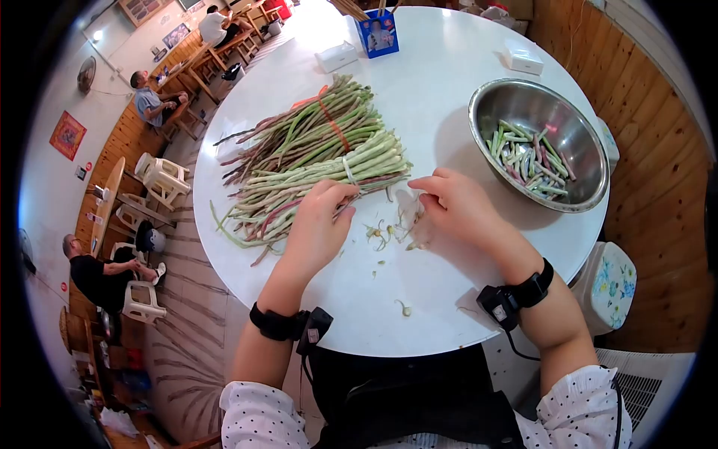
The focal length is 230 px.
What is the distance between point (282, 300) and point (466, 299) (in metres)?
0.249

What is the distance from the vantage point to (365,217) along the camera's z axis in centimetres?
37.4

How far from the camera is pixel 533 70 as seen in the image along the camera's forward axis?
1.337ft

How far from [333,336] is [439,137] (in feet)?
1.295

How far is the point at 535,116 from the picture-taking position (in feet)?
0.990

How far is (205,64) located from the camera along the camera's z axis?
226.6 centimetres

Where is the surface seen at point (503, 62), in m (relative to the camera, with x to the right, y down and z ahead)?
(0.359, -0.436, 0.438)

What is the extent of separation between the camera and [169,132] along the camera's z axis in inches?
87.86

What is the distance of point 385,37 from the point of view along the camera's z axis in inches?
18.72

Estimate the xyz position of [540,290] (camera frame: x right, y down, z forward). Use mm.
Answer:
(208, 85, 219)

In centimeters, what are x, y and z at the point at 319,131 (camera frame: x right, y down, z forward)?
(-9.3, -16.0, 37.8)

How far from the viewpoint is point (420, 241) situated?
0.339m

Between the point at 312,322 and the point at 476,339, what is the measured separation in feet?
0.757

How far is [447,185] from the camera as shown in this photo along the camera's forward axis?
0.883 ft

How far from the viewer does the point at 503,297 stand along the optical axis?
0.245 meters
